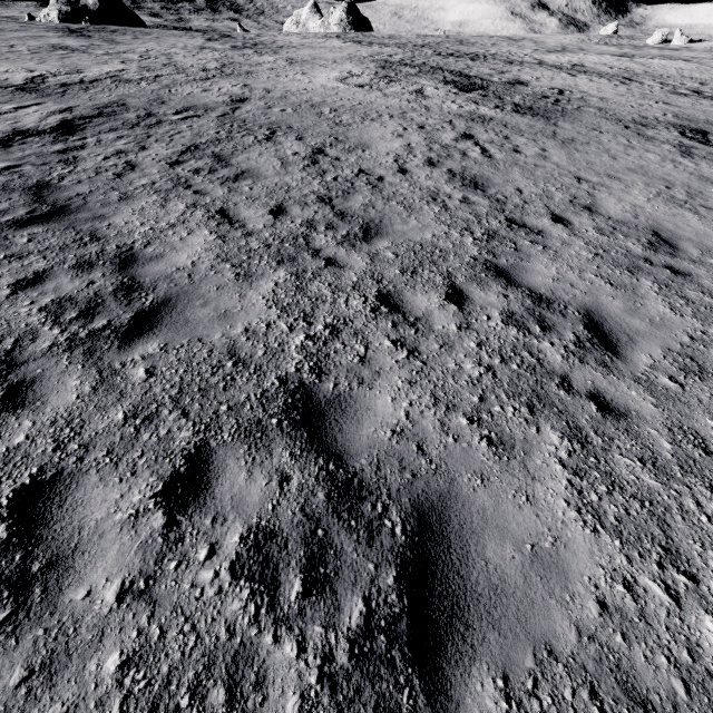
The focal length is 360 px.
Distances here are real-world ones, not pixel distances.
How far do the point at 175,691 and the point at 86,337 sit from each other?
3577mm

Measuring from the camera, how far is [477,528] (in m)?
2.75

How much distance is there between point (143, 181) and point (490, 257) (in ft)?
25.2

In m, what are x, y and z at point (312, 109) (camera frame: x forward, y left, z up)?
(14.77, 1.82, 10.22)

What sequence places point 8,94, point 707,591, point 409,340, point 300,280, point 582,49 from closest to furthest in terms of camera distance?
point 707,591 → point 409,340 → point 300,280 → point 8,94 → point 582,49

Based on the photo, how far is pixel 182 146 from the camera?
33.4ft

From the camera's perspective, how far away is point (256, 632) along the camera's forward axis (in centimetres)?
214

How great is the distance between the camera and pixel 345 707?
1.93 meters

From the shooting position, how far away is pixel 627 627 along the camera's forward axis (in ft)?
7.67

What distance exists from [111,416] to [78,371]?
2.67 feet

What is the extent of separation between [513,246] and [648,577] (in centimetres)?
536

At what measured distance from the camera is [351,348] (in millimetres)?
4223

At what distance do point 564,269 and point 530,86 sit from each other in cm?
2488

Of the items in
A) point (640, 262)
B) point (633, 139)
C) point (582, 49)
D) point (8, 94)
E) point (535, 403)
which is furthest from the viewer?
point (582, 49)

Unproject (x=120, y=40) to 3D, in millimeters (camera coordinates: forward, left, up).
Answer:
(35750, 23629, 31672)

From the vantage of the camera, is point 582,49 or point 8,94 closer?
point 8,94

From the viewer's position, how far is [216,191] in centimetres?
777

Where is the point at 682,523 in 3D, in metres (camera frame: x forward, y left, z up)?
(2.88, -2.63, -1.35)

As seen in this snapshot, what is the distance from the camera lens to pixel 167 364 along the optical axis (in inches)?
149

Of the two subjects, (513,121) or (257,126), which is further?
(513,121)

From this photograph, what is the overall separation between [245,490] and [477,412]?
7.52 ft

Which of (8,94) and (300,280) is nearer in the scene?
(300,280)

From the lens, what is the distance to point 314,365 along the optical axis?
3.97 metres
